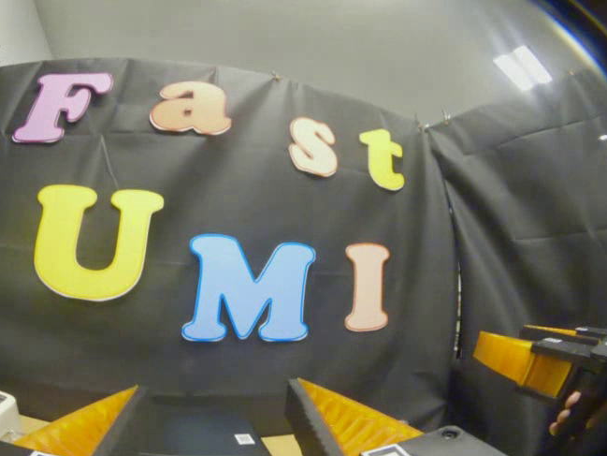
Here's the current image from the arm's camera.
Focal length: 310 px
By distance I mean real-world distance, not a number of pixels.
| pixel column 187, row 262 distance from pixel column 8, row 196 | 23.1 inches |
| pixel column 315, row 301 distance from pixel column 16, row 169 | 40.0 inches |
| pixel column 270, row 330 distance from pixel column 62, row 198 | 28.3 inches |
